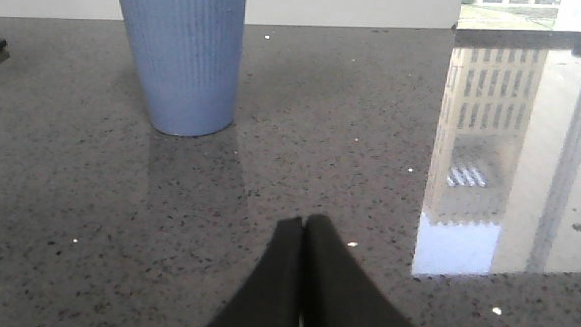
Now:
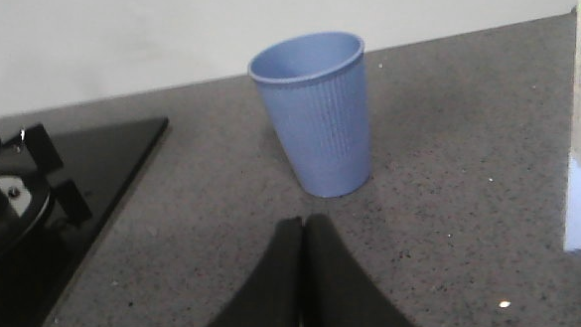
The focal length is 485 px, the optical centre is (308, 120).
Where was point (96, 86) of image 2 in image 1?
out of view
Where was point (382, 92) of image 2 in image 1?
[263, 58]
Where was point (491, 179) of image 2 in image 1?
[356, 139]
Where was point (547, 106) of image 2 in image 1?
[419, 91]
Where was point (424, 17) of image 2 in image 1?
[318, 1]
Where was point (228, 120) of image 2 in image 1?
[82, 56]
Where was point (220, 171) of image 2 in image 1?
[56, 98]
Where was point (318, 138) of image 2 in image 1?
[178, 54]
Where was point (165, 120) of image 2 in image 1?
[1, 42]
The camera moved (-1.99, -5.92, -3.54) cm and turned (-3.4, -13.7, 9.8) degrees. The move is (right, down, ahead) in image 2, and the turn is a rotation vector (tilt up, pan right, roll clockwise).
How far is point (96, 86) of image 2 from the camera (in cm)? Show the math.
Same point in image 1: out of view, so can't triangulate
Estimated depth ≈ 63.7 cm
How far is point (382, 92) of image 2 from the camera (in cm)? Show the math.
Same point in image 1: (263, 58)
Lens distortion: small
Without the rotation = (263, 58) rotated by (3.4, 13.7, -9.8) degrees = (367, 27)
Disparity in y = 27 − 92 = -65 px
Pixels from centre = 27 − 120 = -93 px
Depth = (focal length × move down − pixels from centre × move ahead) ÷ disparity = (485 × (-5.92) − (-93) × (-3.54)) ÷ (-65) = (-2871.2 − 329.22) ÷ (-65) = -3200.42 ÷ (-65) = 49.2 cm
